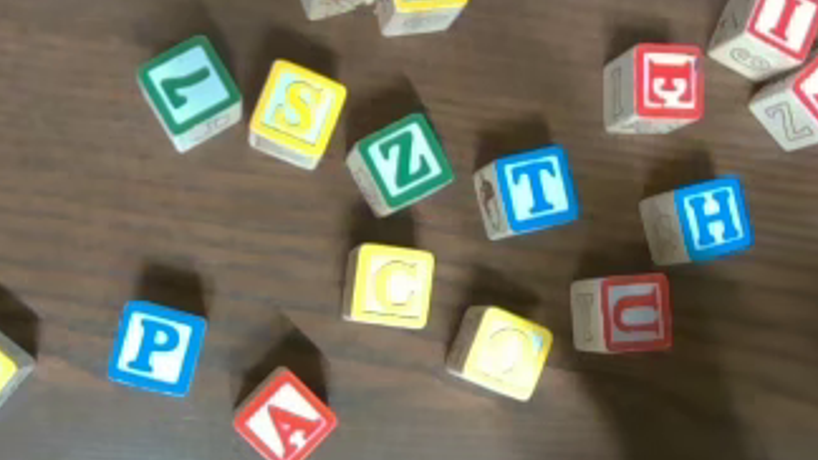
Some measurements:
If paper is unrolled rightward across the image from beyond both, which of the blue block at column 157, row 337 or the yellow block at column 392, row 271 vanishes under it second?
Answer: The yellow block
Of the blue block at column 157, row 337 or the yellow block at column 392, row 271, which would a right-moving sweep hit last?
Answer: The yellow block
